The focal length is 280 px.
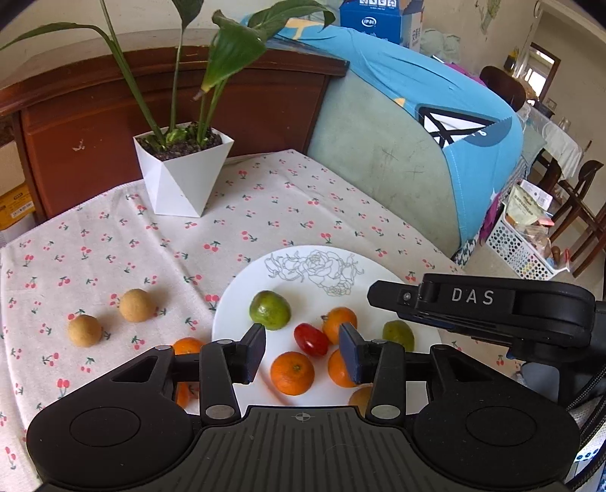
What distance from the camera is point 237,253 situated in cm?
27.6

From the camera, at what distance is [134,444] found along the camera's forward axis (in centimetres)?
4.3

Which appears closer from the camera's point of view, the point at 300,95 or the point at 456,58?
the point at 300,95

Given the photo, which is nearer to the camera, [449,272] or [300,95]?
[449,272]

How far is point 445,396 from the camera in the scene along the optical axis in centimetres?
6.2

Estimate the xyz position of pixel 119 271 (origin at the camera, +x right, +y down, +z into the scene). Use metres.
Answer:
(-0.172, 0.010, 0.222)

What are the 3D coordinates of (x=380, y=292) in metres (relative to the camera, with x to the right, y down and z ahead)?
(0.050, 0.020, 0.181)

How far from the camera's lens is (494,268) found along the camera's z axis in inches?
39.91

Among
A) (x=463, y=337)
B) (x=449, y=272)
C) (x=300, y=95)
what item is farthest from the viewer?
(x=300, y=95)

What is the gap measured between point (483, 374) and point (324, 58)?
42.6 centimetres

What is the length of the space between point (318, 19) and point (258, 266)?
1.946 feet

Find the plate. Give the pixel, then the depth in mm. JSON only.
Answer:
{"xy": [303, 273], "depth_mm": 265}

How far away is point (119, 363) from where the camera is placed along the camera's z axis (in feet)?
0.553

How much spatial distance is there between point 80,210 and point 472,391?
371 millimetres

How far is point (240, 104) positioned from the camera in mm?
329

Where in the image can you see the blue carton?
(373, 19)

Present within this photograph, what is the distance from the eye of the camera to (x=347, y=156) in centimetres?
45.7

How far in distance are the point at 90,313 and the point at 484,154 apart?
1.535ft

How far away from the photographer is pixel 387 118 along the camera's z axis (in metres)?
0.375
